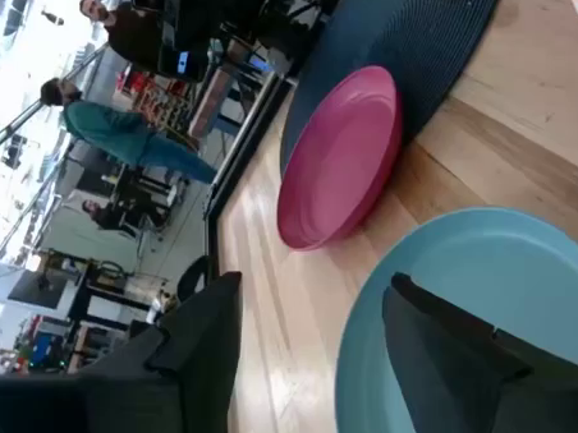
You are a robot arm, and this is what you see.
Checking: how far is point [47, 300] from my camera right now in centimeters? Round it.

approx. 386 cm

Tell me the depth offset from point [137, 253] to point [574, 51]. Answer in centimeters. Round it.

approx. -411 cm

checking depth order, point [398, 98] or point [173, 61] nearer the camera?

point [398, 98]

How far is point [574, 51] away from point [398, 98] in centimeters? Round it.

approx. 13 cm

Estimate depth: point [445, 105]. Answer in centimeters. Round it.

approx. 33 cm

